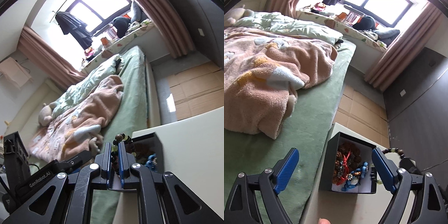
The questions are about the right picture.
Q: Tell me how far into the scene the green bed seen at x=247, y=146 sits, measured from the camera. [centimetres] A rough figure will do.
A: 15
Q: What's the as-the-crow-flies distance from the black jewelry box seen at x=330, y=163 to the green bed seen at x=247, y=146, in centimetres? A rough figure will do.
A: 17
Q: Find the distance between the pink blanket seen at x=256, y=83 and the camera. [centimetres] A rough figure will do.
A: 15
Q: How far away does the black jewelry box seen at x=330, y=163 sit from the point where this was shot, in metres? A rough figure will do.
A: 0.17
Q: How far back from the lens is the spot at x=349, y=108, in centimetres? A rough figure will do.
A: 108
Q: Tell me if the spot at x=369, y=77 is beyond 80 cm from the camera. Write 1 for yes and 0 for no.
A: 1
